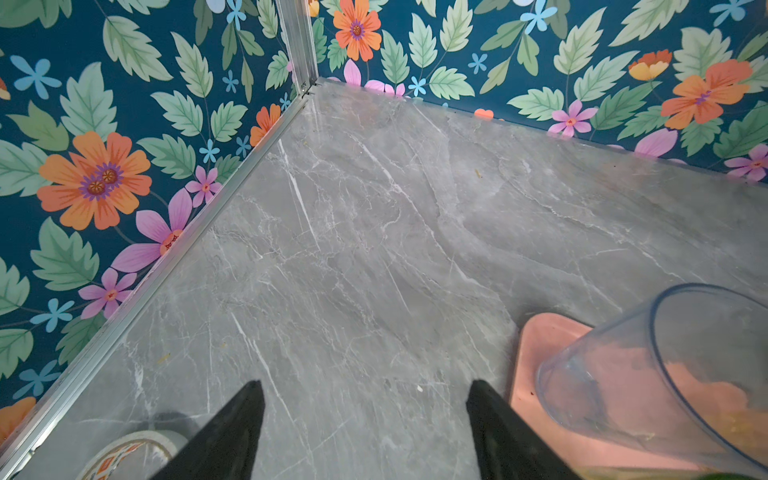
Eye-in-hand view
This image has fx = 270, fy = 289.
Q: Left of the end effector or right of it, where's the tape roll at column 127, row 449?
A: Left.
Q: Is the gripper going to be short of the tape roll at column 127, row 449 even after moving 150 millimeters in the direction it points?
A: No.
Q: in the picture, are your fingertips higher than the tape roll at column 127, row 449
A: Yes.
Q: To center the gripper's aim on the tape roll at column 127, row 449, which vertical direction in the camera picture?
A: Down.
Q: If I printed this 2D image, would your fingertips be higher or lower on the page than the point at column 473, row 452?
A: Higher.
